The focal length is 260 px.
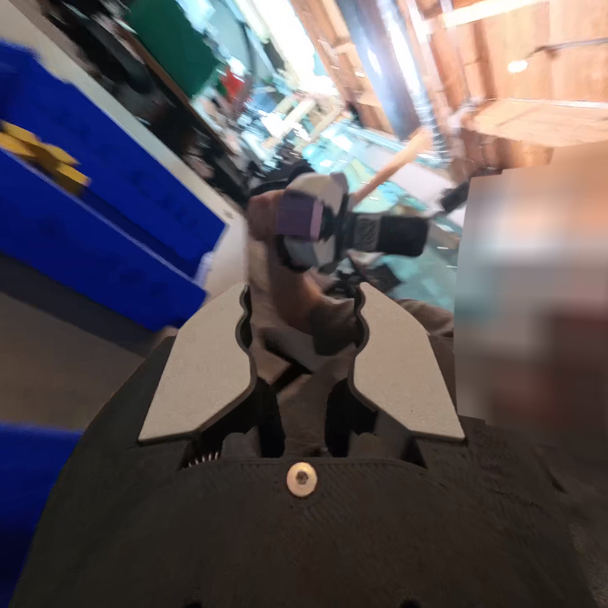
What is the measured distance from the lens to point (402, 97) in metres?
3.728

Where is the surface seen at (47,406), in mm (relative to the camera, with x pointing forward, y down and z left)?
(201, 81, 202)

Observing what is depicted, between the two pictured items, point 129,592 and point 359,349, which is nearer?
point 129,592

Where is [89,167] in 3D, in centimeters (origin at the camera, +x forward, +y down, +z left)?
(35.9, -19.2, 30.2)

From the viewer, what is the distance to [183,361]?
8.1 cm

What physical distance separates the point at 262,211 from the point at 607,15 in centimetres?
361.7

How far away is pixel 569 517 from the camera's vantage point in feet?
0.723

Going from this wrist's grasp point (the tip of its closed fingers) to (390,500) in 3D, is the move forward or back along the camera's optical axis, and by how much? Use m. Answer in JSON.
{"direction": "back", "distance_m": 0.097}

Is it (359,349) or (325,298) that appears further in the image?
(325,298)

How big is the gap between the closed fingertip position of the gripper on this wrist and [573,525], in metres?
0.313

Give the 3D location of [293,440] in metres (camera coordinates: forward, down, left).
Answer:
(0.383, 0.206, 0.016)

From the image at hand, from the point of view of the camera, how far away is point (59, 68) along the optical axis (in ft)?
1.657

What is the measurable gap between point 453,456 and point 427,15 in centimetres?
490.0

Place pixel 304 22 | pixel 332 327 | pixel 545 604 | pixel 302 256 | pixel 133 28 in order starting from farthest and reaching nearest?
pixel 304 22 → pixel 133 28 → pixel 332 327 → pixel 302 256 → pixel 545 604

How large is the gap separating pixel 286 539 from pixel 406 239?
275mm

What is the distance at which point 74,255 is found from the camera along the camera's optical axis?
0.793 ft

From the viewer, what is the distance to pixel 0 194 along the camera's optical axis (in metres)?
0.203

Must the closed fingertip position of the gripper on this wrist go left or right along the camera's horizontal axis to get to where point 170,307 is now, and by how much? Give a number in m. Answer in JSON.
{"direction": "left", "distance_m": 0.151}

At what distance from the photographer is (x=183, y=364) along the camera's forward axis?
0.080 metres

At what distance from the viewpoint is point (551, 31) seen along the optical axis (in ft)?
7.677

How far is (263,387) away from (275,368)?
55.4 cm

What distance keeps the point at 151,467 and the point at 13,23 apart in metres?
0.860

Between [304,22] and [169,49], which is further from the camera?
[304,22]

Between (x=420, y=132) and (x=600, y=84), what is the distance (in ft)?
6.672

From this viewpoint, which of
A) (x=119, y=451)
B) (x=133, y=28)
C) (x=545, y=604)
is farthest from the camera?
(x=133, y=28)

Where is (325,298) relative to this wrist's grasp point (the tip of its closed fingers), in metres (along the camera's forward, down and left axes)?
(0.342, -0.001, -0.041)

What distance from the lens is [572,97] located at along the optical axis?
2571 mm
